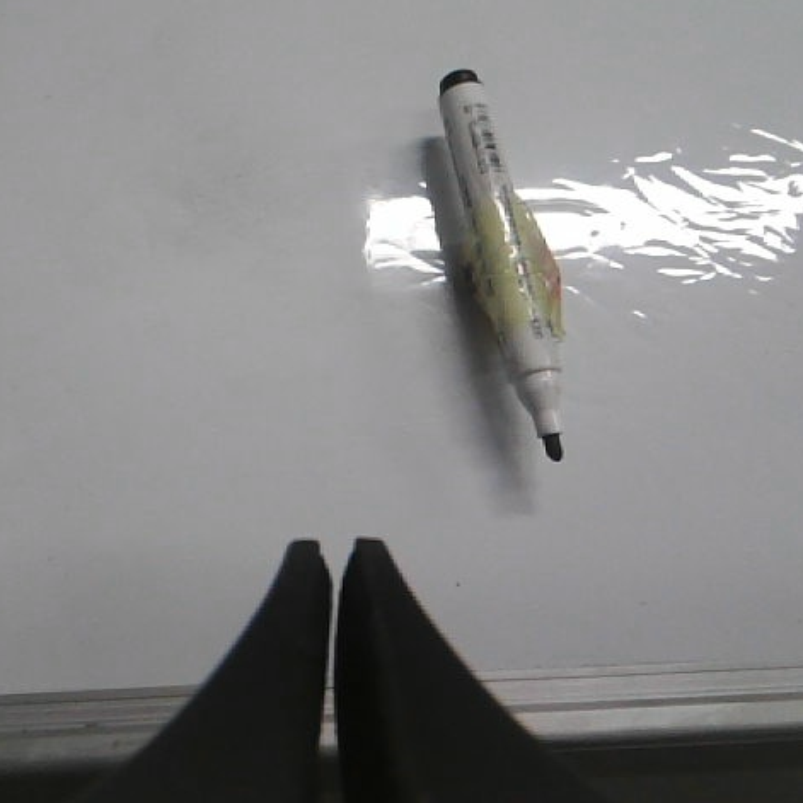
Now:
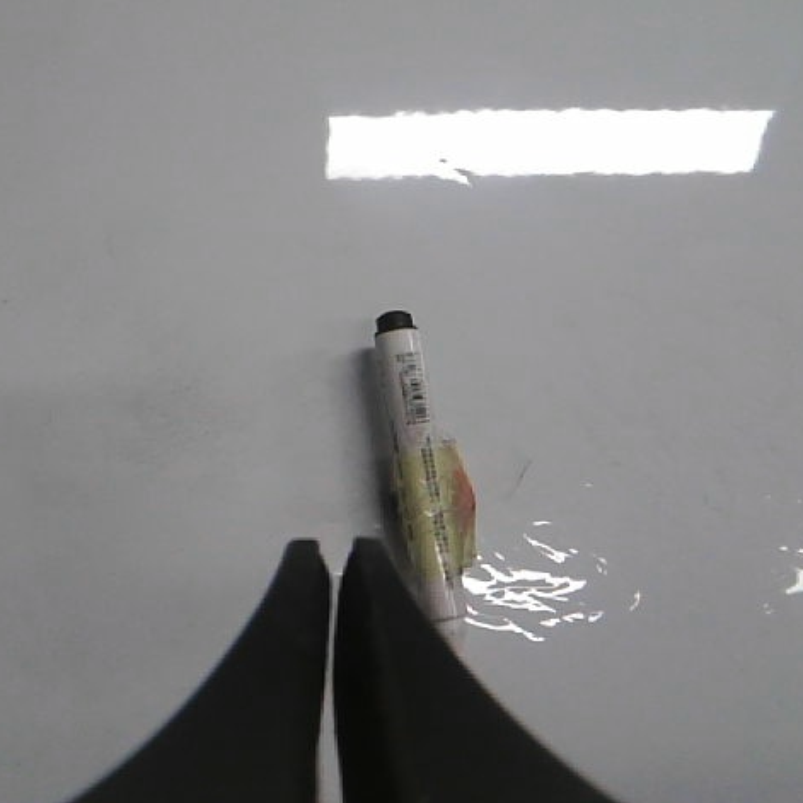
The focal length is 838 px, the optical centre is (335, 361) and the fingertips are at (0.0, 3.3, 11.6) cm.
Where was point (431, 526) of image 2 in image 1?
[513, 273]
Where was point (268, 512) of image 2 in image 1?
[330, 291]
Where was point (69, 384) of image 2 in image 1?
[111, 174]
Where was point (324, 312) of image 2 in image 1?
[383, 101]
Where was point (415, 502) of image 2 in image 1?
[493, 254]
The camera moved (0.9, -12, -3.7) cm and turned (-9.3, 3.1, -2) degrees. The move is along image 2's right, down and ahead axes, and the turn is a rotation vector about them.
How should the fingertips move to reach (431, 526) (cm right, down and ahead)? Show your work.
Same point in image 1: (513, 273)
Lens distortion: small
Without the rotation = (513, 273) rotated by (9.3, -3.1, 2) degrees = (476, 139)
Parallax in y = 139 - 526 = -387 px
Pixels from centre = 139 - 361 = -222 px
Depth = (focal length * move down - pixels from centre * move ahead) / parallax = (838 * (-12) - (-222) * (-3.7)) / (-387) = (-10056 - 821.4) / (-387) = -10877.4 / (-387) = 28.1 cm
Right of the camera = (x - centre x) * depth / focal length = (431 - 335) * 28.1 / 838 = 3.2 cm
Down from the camera = (y - centre y) * depth / focal length = (526 - 361) * 28.1 / 838 = 5.5 cm
Offset = (right, down, depth) - fingertips = (3.2, 5.5, 28.1) - (0.0, 3.3, 11.6) = (3.2, 2.2, 16.5) cm
Between the fingers? no
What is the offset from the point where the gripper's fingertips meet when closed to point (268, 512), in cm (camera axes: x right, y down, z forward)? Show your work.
Same point in image 1: (330, 291)
Lens distortion: small
Without the rotation = (330, 291) rotated by (9.3, -3.1, 2) degrees = (289, 150)
Parallax in y = 150 - 512 = -362 px
Pixels from centre = 150 - 361 = -211 px
Depth = (focal length * move down - pixels from centre * move ahead) / parallax = (838 * (-12) - (-211) * (-3.7)) / (-362) = (-10056 - 780.7) / (-362) = -10836.7 / (-362) = 29.9 cm
Right of the camera = (x - centre x) * depth / focal length = (268 - 335) * 29.9 / 838 = -2.4 cm
Down from the camera = (y - centre y) * depth / focal length = (512 - 361) * 29.9 / 838 = 5.4 cm
Offset = (right, down, depth) - fingertips = (-2.4, 5.4, 29.9) - (0.0, 3.3, 11.6) = (-2.4, 2.1, 18.3) cm
Between the fingers? no
